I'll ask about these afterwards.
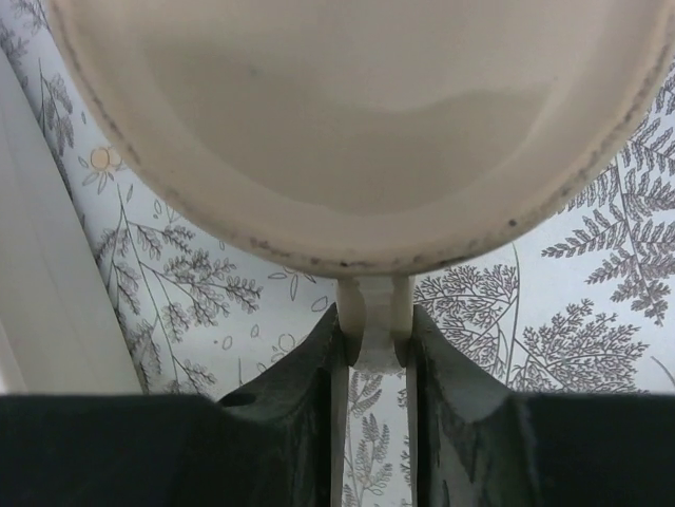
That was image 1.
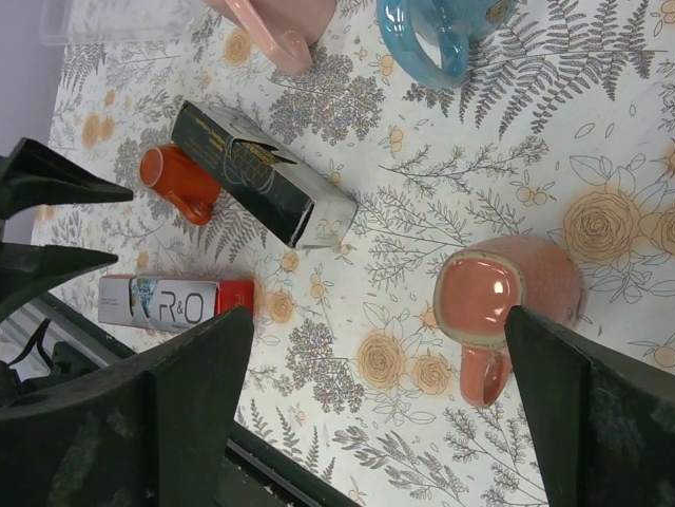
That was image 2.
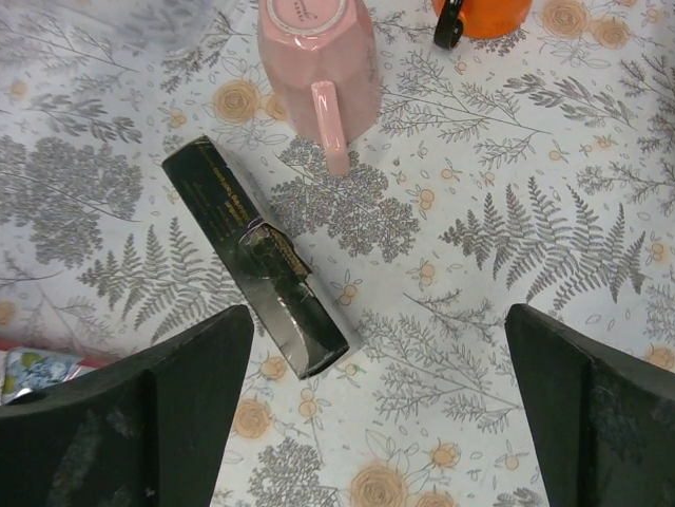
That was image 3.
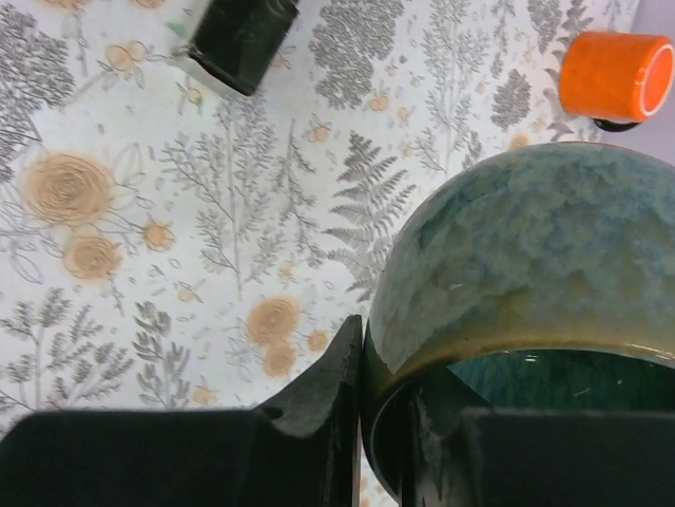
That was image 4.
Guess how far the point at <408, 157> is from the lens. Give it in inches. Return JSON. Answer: {"estimate_in": 15.7}
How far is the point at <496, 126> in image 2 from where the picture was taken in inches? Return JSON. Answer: {"estimate_in": 11.3}
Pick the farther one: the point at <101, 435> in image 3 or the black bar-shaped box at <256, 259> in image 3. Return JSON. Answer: {"estimate": "black bar-shaped box at <256, 259> in image 3"}
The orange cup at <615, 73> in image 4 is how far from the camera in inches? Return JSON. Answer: {"estimate_in": 16.9}
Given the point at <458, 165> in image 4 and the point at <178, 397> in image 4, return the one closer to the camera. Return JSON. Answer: {"estimate": "point at <178, 397> in image 4"}
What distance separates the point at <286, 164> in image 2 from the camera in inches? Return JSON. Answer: {"estimate_in": 14.1}
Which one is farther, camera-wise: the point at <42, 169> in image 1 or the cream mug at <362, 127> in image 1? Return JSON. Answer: {"estimate": "point at <42, 169> in image 1"}
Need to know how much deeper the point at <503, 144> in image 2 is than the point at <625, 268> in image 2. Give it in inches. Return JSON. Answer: {"estimate_in": 1.9}
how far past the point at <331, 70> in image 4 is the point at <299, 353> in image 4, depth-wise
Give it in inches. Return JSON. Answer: {"estimate_in": 3.1}
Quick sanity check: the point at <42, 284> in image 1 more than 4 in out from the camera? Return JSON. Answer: {"estimate": true}
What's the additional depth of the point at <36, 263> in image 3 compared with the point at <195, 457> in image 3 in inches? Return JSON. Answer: {"estimate_in": 10.9}
